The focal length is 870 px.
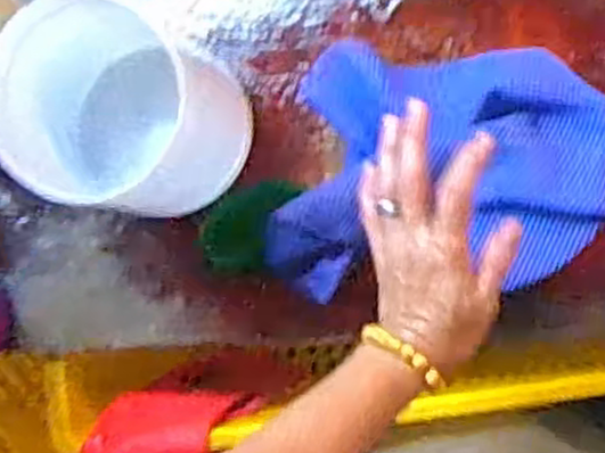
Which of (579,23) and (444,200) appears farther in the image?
(579,23)

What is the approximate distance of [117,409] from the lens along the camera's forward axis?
831 mm

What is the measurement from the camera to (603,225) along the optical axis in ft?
2.30

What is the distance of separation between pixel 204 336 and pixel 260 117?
0.21 meters

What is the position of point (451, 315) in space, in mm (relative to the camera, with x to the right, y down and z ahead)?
(93, 56, 540)

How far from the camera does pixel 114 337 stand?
2.710ft

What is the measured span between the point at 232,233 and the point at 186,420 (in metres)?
0.18

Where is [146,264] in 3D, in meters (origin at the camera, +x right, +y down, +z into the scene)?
(-0.135, 0.033, 0.812)

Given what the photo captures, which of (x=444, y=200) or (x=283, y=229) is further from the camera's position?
(x=283, y=229)

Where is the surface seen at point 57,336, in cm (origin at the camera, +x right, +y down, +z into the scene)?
(-21.1, 9.5, 82.0)

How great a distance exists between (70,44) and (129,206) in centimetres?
13.4

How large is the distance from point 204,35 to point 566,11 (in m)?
0.32

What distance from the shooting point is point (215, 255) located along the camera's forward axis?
2.660ft

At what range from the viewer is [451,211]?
536 mm

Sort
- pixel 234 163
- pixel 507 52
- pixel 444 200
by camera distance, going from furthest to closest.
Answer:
pixel 234 163 → pixel 507 52 → pixel 444 200

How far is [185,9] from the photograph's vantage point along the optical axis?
2.570 feet

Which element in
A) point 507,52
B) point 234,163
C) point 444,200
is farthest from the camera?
point 234,163

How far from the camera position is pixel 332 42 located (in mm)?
767

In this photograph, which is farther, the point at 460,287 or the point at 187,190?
the point at 187,190

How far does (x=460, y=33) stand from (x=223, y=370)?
0.38m

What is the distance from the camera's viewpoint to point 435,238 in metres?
0.54

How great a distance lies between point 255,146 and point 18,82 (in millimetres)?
203

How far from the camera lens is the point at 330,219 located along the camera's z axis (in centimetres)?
73.2
